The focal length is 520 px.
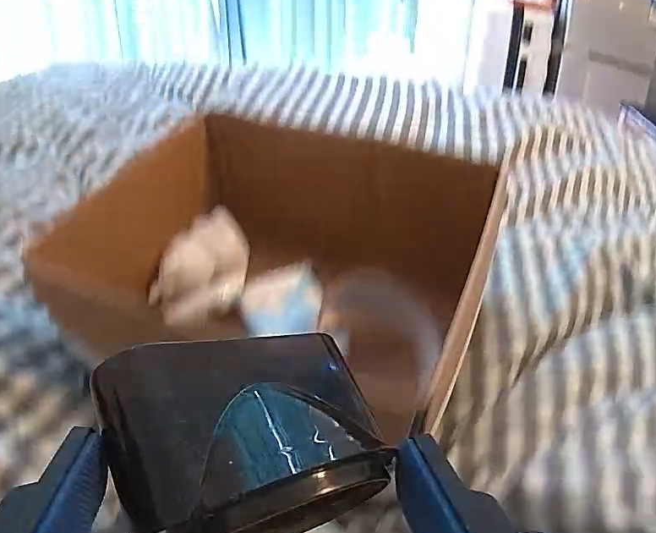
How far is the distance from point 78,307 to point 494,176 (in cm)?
24.5

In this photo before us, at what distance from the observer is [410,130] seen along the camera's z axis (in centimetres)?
56.0

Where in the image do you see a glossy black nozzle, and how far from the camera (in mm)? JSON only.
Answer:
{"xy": [219, 444], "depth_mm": 97}

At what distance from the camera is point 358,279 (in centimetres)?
37.2

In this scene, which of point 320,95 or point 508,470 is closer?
point 508,470

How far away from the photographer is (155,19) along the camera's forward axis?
167.8 centimetres

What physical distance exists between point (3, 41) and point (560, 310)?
132.0 cm

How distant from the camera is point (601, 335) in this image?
30.6 centimetres

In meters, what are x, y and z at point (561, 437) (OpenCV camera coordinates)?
(0.120, 0.083, 0.235)

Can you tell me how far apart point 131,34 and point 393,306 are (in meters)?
1.63

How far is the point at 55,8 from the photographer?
1152 millimetres

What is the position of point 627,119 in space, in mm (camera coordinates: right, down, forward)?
(994, -486, 1464)

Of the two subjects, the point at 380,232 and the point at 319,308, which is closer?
the point at 319,308

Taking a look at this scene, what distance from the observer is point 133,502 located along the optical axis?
0.09 metres

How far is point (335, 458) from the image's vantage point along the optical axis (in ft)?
0.33

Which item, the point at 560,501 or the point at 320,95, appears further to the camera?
the point at 320,95

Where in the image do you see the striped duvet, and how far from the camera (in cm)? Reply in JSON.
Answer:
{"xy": [633, 410], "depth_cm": 23.9}

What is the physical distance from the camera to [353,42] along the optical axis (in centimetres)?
229.6

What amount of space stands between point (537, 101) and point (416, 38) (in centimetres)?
175.6
